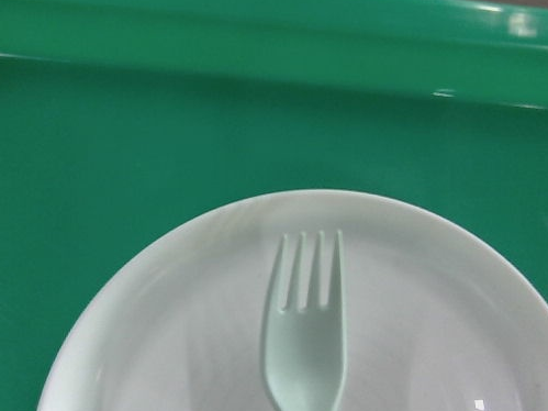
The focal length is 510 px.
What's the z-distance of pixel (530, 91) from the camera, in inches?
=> roughly 7.2 in
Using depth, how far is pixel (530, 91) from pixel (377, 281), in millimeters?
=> roughly 89 mm
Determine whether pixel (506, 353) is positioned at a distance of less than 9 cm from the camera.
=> nope
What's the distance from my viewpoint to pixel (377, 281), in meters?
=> roughly 0.182 m
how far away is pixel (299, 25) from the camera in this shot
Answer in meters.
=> roughly 0.158 m
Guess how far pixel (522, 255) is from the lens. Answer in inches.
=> roughly 7.5 in
